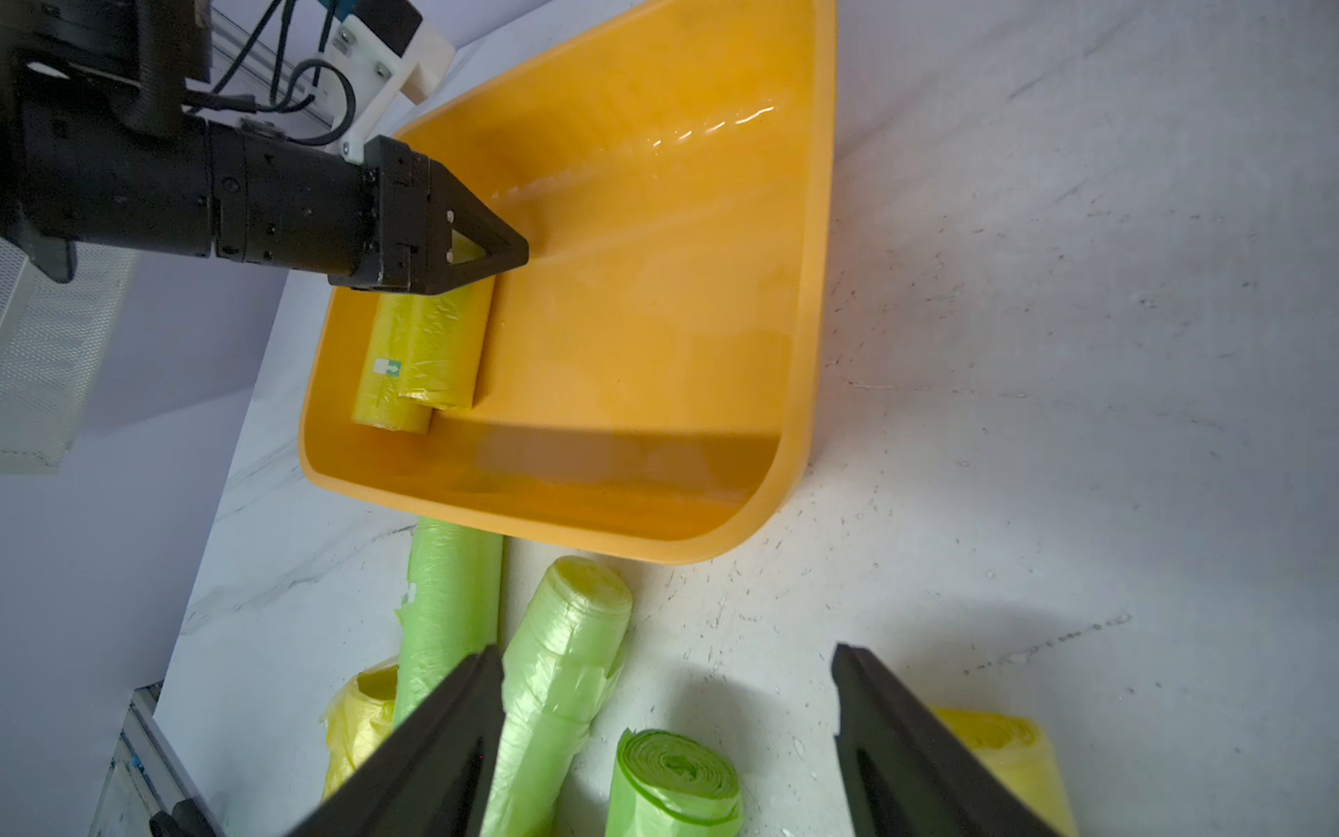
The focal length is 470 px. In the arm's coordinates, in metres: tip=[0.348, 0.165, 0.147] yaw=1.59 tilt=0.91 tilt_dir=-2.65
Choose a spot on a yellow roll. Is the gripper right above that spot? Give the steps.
Yellow roll: pixel (383, 411)
Spot straight below the gripper: (818, 623)
Gap right in the image ≈ -0.276 m
Gap up in the image ≈ 0.119 m
Image right, in the arm's axes = (cos(yaw), sin(yaw)) = (cos(1.59), sin(1.59)) = (-0.019, 1.000)
Image up, in the arm's axes = (-sin(yaw), cos(yaw)) = (-1.000, -0.019)
Move = gap right · image right + gap up · image up = -0.276 · (-0.019, 1.000) + 0.119 · (-1.000, -0.019) = (-0.114, -0.278) m
New position = tip + move = (0.348, 0.165) + (-0.114, -0.278) = (0.234, -0.113) m
Length of the move = √((-0.114)² + (-0.278)²) = 0.300 m
Lined up (within 0.02 m)? 0.300 ≥ 0.02, so no
